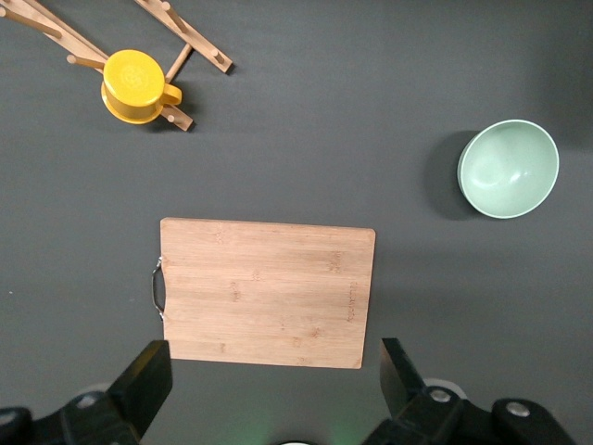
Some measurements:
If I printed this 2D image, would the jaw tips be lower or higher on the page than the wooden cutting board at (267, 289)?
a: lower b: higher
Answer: a
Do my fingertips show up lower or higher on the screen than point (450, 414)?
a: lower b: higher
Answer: b
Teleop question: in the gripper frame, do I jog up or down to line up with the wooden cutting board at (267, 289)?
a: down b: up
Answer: a
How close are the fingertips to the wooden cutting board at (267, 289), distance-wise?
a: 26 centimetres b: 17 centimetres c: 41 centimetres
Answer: c
